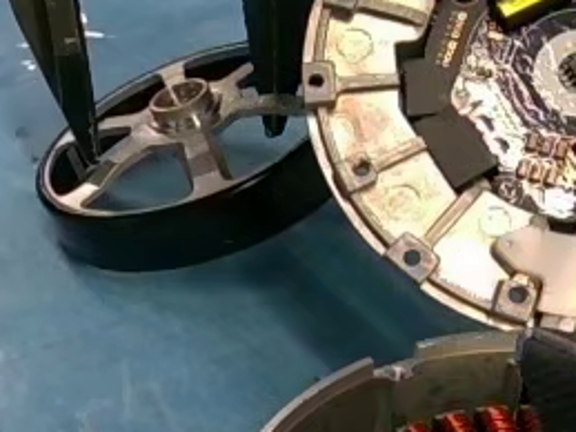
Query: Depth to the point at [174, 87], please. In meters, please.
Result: 0.226 meters
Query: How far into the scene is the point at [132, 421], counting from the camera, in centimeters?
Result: 17.4 centimeters
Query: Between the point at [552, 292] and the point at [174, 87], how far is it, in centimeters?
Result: 11.7 centimeters
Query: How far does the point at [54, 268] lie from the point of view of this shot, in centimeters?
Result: 21.6 centimeters
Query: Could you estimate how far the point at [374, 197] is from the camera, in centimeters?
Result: 15.1 centimeters
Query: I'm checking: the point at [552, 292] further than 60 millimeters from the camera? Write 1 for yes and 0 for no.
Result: 1
